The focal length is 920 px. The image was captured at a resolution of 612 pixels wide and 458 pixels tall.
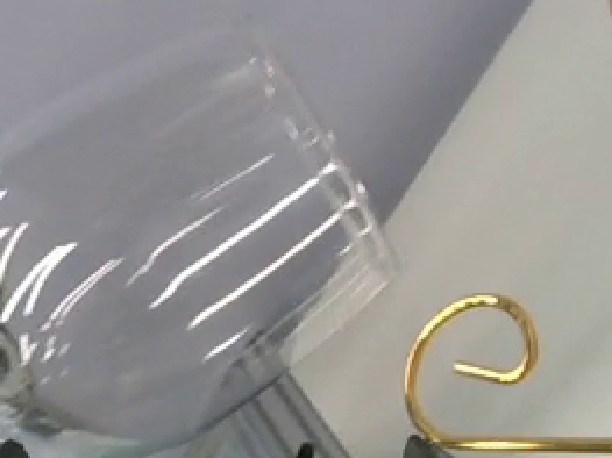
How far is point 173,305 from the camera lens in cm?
16.4

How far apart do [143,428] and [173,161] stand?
2.10 inches

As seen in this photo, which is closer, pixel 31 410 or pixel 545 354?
pixel 31 410

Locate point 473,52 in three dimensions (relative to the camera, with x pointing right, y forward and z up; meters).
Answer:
(0.152, 0.877, 0.160)

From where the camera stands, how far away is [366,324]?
802mm

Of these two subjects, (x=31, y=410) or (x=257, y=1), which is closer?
(x=31, y=410)

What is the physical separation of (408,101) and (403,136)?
0.033 meters

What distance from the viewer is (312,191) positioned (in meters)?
0.163

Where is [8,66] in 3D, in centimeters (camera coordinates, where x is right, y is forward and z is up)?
(-23.6, 72.3, 12.8)

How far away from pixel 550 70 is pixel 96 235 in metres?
0.651

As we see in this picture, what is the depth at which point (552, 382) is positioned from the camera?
2.025ft

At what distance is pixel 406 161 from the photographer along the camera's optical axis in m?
0.893

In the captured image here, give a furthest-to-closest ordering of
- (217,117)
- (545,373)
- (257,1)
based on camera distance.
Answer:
1. (257,1)
2. (545,373)
3. (217,117)

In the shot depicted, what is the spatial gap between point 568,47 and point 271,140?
2.093 feet

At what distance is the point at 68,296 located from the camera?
0.535 ft

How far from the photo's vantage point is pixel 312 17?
80.7 cm

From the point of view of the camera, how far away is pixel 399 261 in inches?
31.57

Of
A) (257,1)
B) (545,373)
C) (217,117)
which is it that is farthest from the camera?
(257,1)

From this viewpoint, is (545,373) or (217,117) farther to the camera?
(545,373)

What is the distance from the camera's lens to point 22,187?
0.167 metres

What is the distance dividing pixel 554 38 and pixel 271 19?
0.760 feet

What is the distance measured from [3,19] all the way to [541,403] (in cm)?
49.0

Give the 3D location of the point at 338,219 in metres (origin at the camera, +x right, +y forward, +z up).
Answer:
(0.006, 0.164, 0.001)
